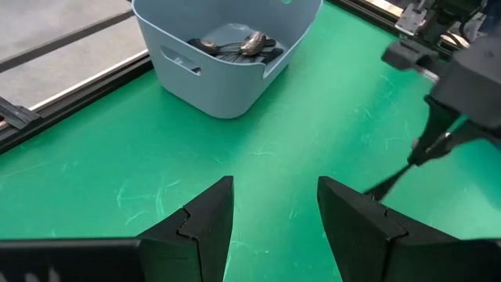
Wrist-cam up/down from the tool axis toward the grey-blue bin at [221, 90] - up
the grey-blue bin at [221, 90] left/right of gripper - left
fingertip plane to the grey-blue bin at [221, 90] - 0.22 meters
